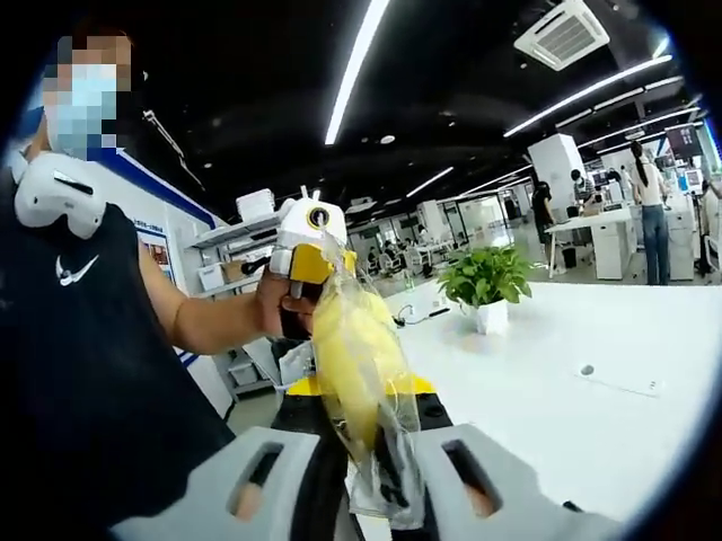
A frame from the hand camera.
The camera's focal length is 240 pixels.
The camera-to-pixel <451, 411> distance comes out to 18.3 in.
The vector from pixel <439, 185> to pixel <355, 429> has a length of 241.7 in.
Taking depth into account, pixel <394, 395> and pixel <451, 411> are 21.2 in apart.
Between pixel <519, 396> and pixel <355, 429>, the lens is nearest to pixel <355, 429>.
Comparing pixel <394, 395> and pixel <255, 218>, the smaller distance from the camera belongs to pixel <394, 395>.
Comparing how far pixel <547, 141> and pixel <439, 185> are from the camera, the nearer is pixel <547, 141>.
